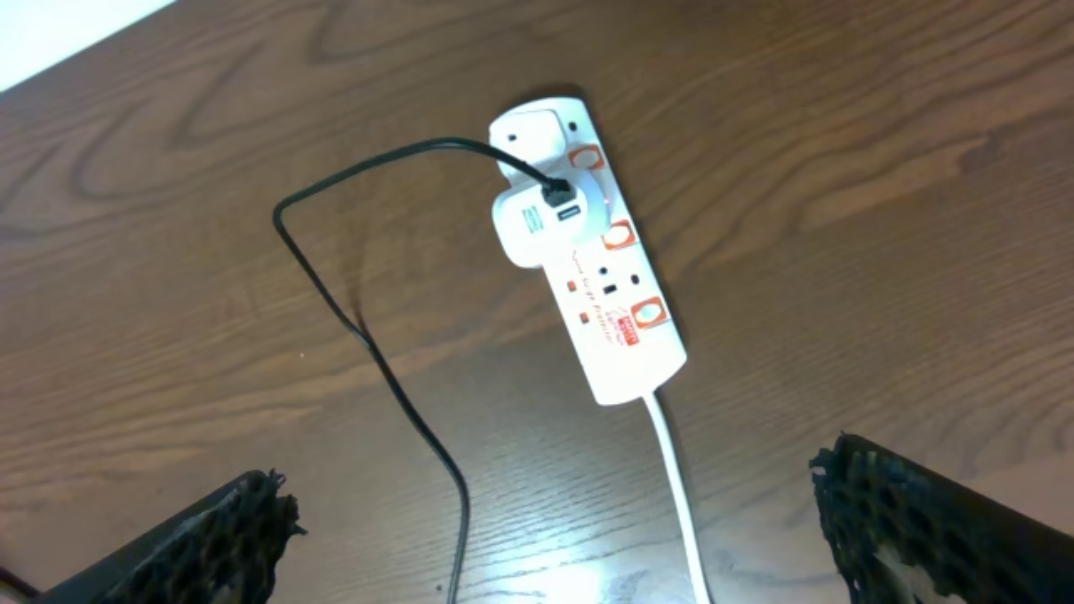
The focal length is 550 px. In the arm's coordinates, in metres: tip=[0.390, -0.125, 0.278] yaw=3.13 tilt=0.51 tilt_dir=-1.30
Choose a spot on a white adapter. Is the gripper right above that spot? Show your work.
White adapter: at (576, 237)
Going straight down, the gripper lands at: (597, 376)
Error right in the picture ≈ -0.010 m
Error up in the picture ≈ 0.085 m
Picture right, in the arm's axes = (cos(yaw), sin(yaw)) = (cos(3.13), sin(3.13)) = (-1.000, 0.012)
Picture up, in the arm's axes = (-sin(yaw), cos(yaw)) = (-0.012, -1.000)
Move = error right × picture right + error up × picture up = -0.010 × (-1.000, 0.012) + 0.085 × (-0.012, -1.000) = (0.009, -0.085) m
Goal = tip + move = (0.390, -0.125) + (0.009, -0.085) = (0.399, -0.210) m
Distance to move = √(0.009² + (-0.085)²) = 0.085 m
Lined up (within 0.02 m)? 0.085 ≥ 0.02, so no
